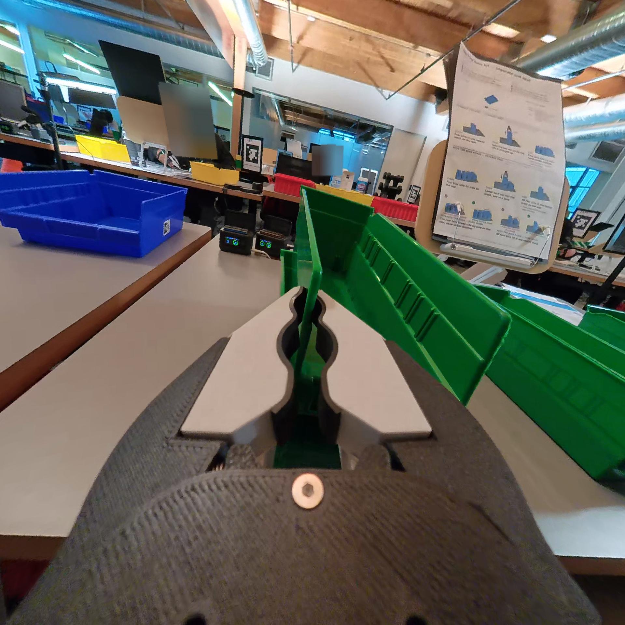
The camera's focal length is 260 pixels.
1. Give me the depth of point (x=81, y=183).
58.5 cm.
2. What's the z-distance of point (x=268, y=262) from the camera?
64.0 cm.
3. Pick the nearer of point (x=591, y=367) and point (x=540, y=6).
Point (x=591, y=367).
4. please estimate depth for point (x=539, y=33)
340.9 cm.
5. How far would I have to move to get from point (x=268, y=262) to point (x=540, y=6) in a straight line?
541.5 cm.
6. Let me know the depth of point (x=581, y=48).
279.5 cm.
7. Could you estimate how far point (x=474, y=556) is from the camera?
4.3 cm.
